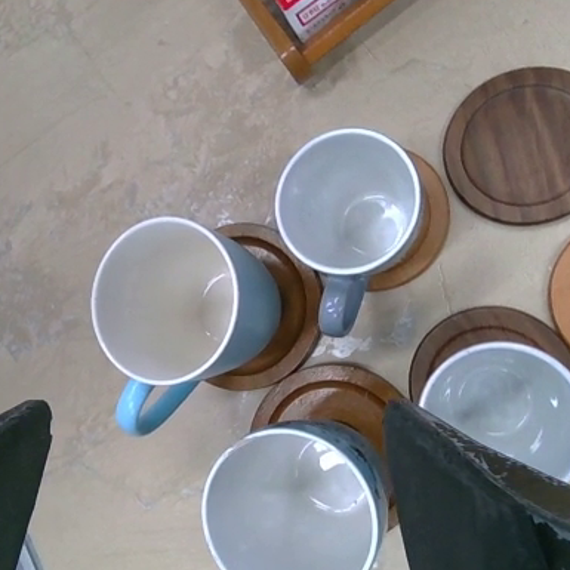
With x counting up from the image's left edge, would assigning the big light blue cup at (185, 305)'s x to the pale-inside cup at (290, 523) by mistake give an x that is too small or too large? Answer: Too small
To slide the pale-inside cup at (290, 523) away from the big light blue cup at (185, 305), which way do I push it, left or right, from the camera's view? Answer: Right
